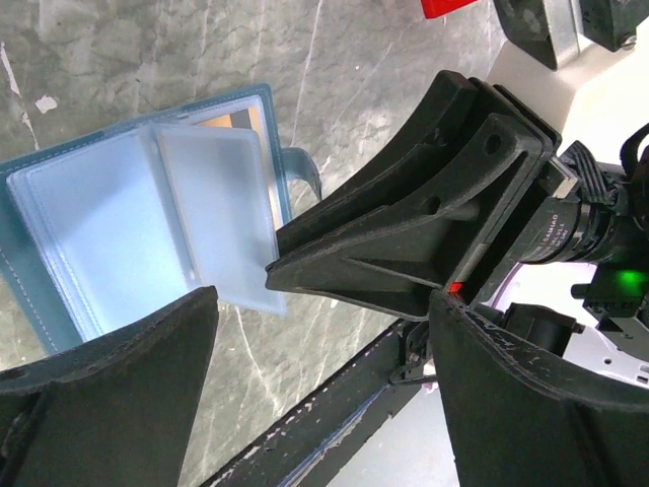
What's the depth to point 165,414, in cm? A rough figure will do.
~11 cm
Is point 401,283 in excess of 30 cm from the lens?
no
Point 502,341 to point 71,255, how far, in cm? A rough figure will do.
~17 cm
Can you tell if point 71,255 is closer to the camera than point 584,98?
no
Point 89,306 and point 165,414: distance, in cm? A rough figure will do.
~11 cm
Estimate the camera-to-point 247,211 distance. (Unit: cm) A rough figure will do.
~19 cm
